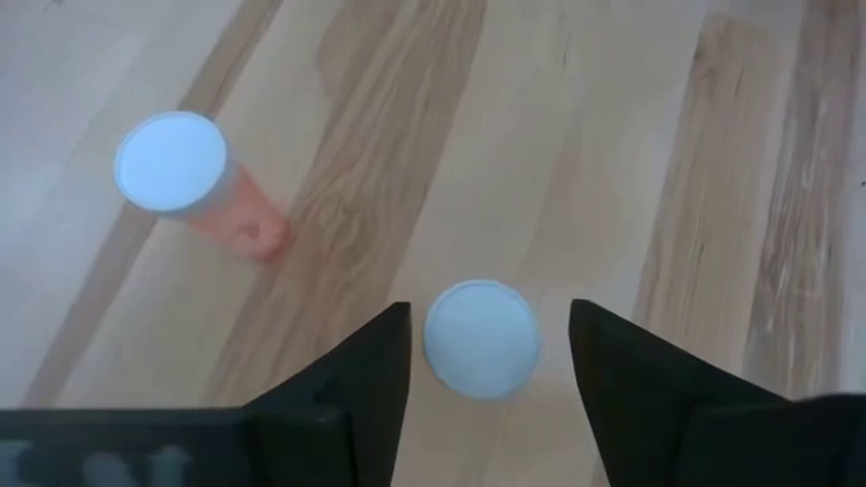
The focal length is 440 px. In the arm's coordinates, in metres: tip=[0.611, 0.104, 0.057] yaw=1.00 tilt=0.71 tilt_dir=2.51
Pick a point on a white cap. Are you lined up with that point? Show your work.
White cap: pixel (482, 337)
Where the gripper would land if lowered straight down: (477, 320)
Error right in the image ≈ -0.001 m
Error up in the image ≈ -0.006 m
Image right, in the arm's axes = (cos(yaw), sin(yaw)) = (cos(1.00), sin(1.00)) = (0.540, 0.841)
Image up, in the arm's axes = (-sin(yaw), cos(yaw)) = (-0.841, 0.540)
Move = error right × image right + error up × image up = -0.001 × (0.540, 0.841) + (-0.006) × (-0.841, 0.540) = (0.005, -0.004) m
Target = tip + move = (0.611, 0.104) + (0.005, -0.004) = (0.616, 0.100) m
Length of the move = √(0.005² + (-0.004)²) = 0.006 m
Lined up (within 0.02 m)? 0.006 < 0.02, so yes
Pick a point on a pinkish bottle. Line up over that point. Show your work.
Pinkish bottle: pixel (183, 176)
Where the gripper would land if lowered straight down: (477, 320)
Error right in the image ≈ -0.071 m
Error up in the image ≈ 0.031 m
Image right, in the arm's axes = (cos(yaw), sin(yaw)) = (cos(1.00), sin(1.00)) = (0.540, 0.841)
Image up, in the arm's axes = (-sin(yaw), cos(yaw)) = (-0.841, 0.540)
Move = error right × image right + error up × image up = -0.071 × (0.540, 0.841) + 0.031 × (-0.841, 0.540) = (-0.064, -0.043) m
Target = tip + move = (0.611, 0.104) + (-0.064, -0.043) = (0.547, 0.061) m
Length of the move = √((-0.064)² + (-0.043)²) = 0.077 m
Already lined up (within 0.02 m)? 0.077 ≥ 0.02, so no
